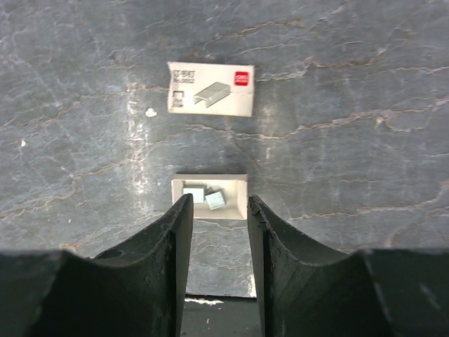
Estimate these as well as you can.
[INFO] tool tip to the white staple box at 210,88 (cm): 7.0
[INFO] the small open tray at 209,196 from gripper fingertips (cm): 5.4
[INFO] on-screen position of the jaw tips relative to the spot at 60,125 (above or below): below
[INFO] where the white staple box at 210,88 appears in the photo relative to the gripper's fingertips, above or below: above
